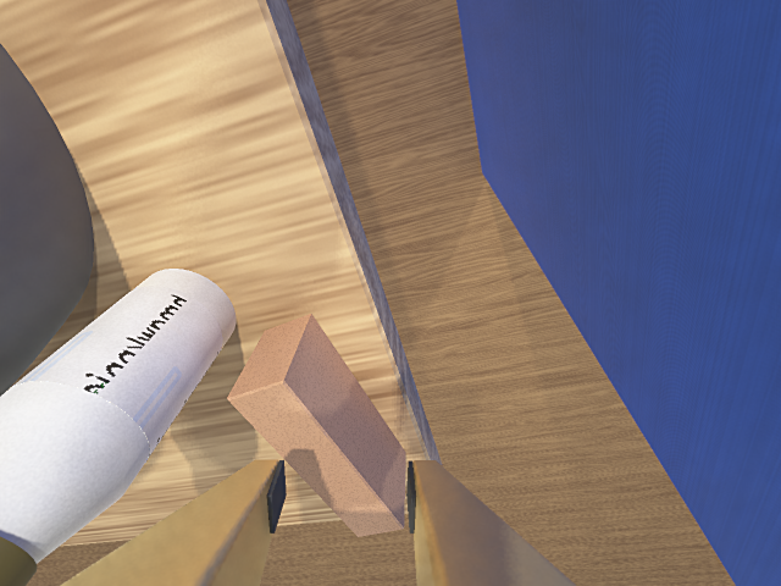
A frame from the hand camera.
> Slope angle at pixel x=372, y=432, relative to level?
90°
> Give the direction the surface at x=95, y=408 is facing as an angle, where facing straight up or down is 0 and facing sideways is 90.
90°
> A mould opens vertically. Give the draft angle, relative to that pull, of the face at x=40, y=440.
22°
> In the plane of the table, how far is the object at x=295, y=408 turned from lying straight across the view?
65°
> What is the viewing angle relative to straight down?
32°
